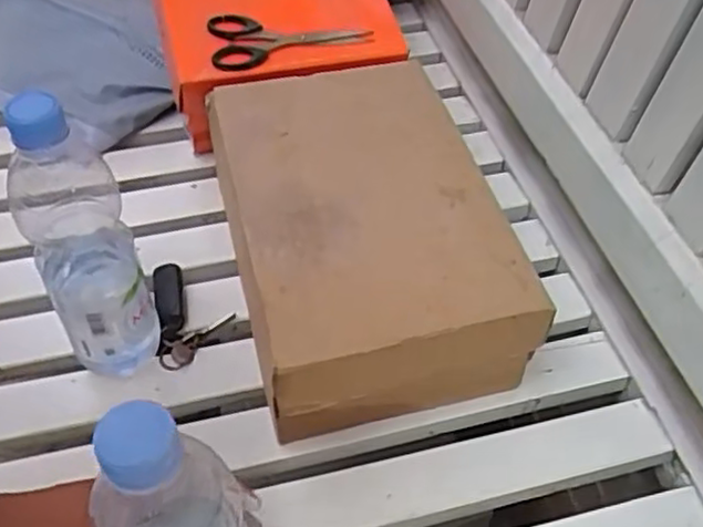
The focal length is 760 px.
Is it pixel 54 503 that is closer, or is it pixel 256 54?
pixel 54 503

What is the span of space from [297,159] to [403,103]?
13.6cm

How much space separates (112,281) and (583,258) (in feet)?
1.32

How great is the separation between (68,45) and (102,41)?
0.04 meters

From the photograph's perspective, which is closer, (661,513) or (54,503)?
(54,503)

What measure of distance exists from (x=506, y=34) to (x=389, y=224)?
0.933 ft

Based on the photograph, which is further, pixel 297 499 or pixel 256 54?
pixel 256 54

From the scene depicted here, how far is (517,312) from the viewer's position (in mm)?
519

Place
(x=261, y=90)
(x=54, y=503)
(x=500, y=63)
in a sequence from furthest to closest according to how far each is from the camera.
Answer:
(x=500, y=63)
(x=261, y=90)
(x=54, y=503)

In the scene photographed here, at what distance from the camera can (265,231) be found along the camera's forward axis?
0.56 m

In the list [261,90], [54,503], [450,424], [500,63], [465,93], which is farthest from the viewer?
[465,93]

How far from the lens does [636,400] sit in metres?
0.60

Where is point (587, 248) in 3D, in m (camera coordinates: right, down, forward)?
(0.212, -0.013, 0.680)

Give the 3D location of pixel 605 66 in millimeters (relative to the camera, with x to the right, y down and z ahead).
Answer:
(204, -158, 607)

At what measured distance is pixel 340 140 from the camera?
633 millimetres

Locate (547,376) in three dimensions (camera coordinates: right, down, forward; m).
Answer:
(0.157, 0.091, 0.608)

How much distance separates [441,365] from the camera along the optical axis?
1.742ft

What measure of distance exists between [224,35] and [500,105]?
29.9 centimetres

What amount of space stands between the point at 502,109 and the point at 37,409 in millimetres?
541

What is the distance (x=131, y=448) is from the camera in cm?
29.4

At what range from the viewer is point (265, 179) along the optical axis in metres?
0.59

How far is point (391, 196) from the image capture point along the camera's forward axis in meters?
0.58

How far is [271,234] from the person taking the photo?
0.56 m
